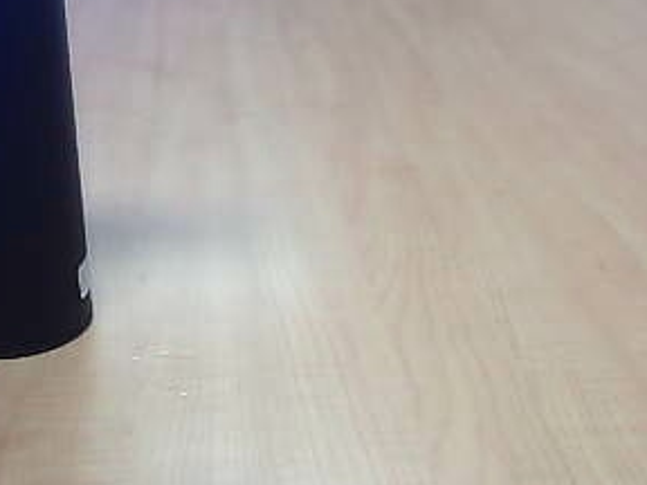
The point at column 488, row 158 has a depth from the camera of 611 millimetres.
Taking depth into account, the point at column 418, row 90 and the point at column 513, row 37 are 172 millimetres apart.
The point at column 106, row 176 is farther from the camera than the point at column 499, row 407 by 186 millimetres.
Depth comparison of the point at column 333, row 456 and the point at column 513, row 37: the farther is the point at column 513, row 37.
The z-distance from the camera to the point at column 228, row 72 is 740 millimetres.
